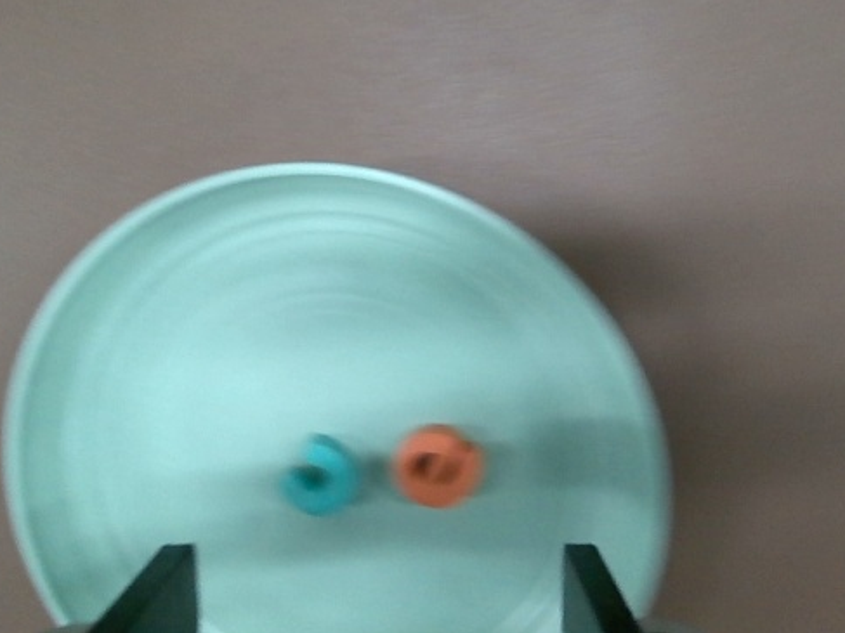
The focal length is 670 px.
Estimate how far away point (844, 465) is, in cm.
20.4
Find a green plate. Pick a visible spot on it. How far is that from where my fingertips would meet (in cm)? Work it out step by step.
Where the fingertips would meet: at (381, 563), depth ≈ 16.4 cm
Green plate: at (125, 285), depth ≈ 20.3 cm
Forward = object depth − fingertip depth = 20.3 − 16.4 = 3.9 cm
Right of the fingertips ≈ -8.0 cm
Down from the fingertips ≈ -7.0 cm
Straight-line distance = √(forward² + right² + down²) = √(3.9² + (-8.0)² + (-7.0)²) = 11.3 cm
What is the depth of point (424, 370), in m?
0.207
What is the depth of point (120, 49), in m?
0.205
